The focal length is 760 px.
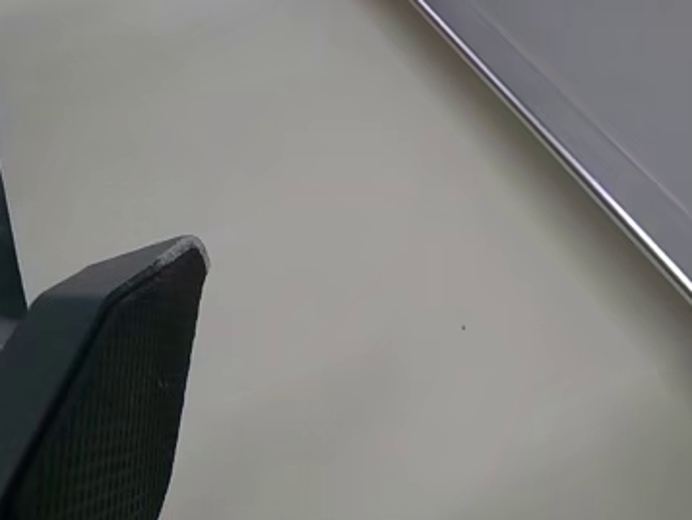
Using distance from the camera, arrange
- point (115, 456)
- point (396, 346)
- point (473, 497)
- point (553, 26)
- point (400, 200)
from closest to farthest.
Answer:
1. point (115, 456)
2. point (473, 497)
3. point (396, 346)
4. point (400, 200)
5. point (553, 26)

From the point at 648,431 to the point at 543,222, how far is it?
57mm

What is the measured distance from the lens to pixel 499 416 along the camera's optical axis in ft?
0.491

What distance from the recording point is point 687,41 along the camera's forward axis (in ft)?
0.689

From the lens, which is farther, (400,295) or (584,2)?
(584,2)

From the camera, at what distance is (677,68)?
0.203m

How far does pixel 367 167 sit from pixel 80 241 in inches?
3.11

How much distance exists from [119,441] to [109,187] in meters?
0.158

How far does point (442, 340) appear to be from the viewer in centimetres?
16.4

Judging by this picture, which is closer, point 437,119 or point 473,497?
point 473,497

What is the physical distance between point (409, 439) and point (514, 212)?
6.3 centimetres

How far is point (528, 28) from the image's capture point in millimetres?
225

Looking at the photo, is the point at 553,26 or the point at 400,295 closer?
the point at 400,295

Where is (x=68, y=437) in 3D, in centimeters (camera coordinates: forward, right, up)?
(6.4, -2.2, -1.4)

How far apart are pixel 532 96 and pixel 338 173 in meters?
0.057

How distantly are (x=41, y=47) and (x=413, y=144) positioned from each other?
0.154m

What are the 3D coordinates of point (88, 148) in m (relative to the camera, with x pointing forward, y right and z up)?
(0.233, -0.077, 0.034)

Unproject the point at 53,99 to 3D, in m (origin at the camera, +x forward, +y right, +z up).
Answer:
(0.254, -0.096, 0.053)

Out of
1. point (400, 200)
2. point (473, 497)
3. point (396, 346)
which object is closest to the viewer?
point (473, 497)

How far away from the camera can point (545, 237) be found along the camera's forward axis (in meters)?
0.174

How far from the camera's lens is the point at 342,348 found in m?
0.168

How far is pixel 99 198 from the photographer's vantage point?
21.8cm

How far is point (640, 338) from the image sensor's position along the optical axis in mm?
153
